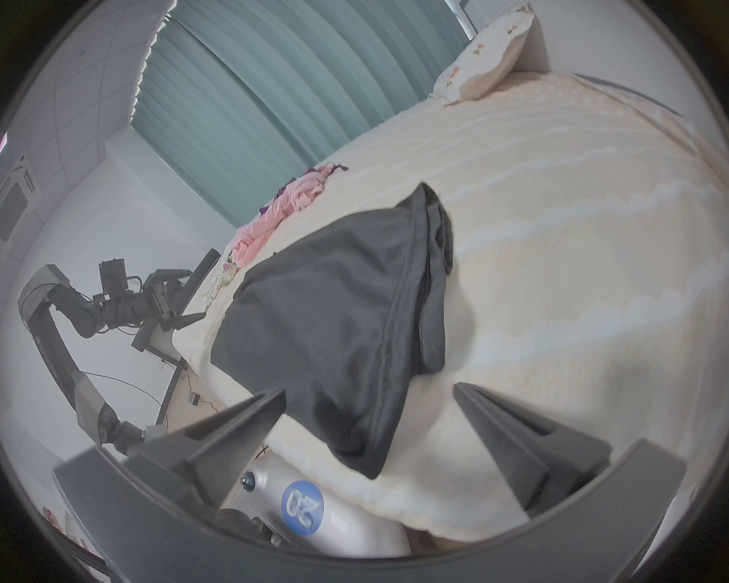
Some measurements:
* **3D distance between the point at (411, 265) and the point at (376, 266):** 3.2 centimetres
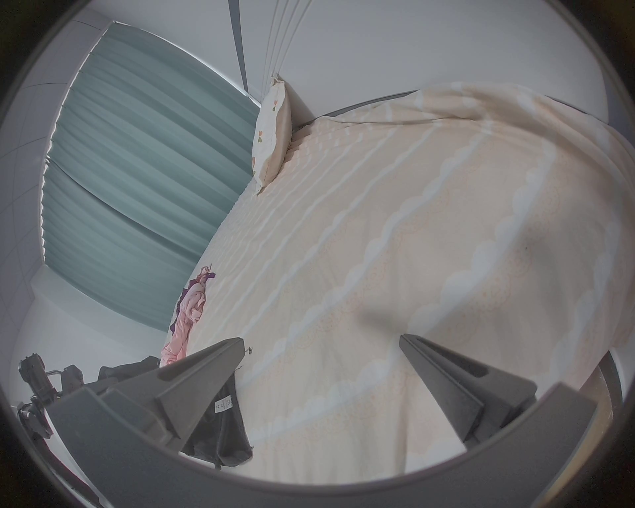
* **3D distance between the point at (243, 182) and the point at (193, 211):** 56.4 centimetres
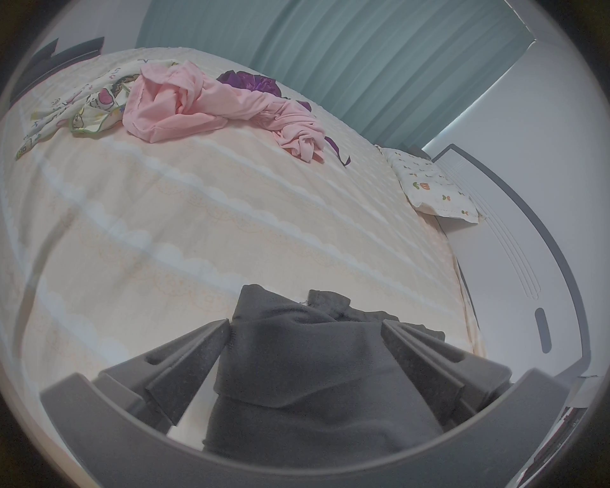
* **3D distance between the point at (392, 295) and the point at (328, 292):** 13.9 centimetres
